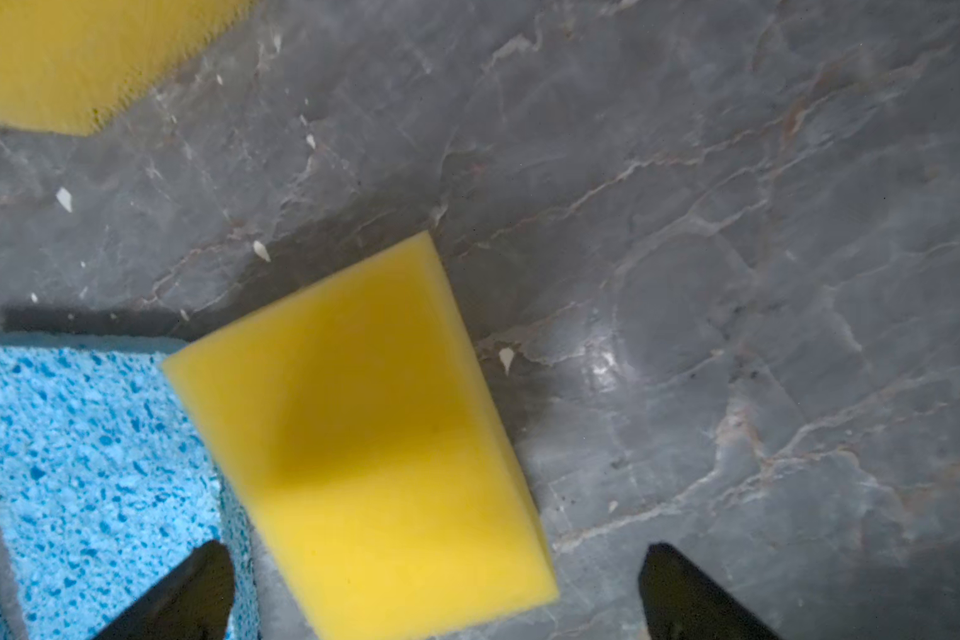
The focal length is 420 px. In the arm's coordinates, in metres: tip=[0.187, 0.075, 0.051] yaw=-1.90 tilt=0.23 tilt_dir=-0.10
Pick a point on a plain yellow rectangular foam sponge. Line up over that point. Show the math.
Plain yellow rectangular foam sponge: at (365, 446)
Going straight down, the gripper lands at: (449, 514)
Error right in the image ≈ -0.021 m
Error up in the image ≈ 0.017 m
Image right, in the arm's axes = (cos(yaw), sin(yaw)) = (cos(-1.90), sin(-1.90)) = (-0.323, -0.946)
Image up, in the arm's axes = (-sin(yaw), cos(yaw)) = (0.946, -0.323)
Move = error right · image right + error up · image up = -0.021 · (-0.323, -0.946) + 0.017 · (0.946, -0.323) = (0.023, 0.014) m
Goal = tip + move = (0.187, 0.075) + (0.023, 0.014) = (0.210, 0.089) m
Length of the move = √(0.023² + 0.014²) = 0.027 m
Already lined up (within 0.02 m)? 0.027 ≥ 0.02, so no
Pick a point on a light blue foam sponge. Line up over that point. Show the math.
Light blue foam sponge: at (83, 452)
Going straight down, the gripper lands at: (449, 514)
Error right in the image ≈ -0.113 m
Error up in the image ≈ 0.003 m
Image right, in the arm's axes = (cos(yaw), sin(yaw)) = (cos(-1.90), sin(-1.90)) = (-0.323, -0.946)
Image up, in the arm's axes = (-sin(yaw), cos(yaw)) = (0.946, -0.323)
Move = error right · image right + error up · image up = -0.113 · (-0.323, -0.946) + 0.003 · (0.946, -0.323) = (0.039, 0.106) m
Goal = tip + move = (0.187, 0.075) + (0.039, 0.106) = (0.226, 0.181) m
Length of the move = √(0.039² + 0.106²) = 0.113 m
Already lined up (within 0.02 m)? 0.113 ≥ 0.02, so no
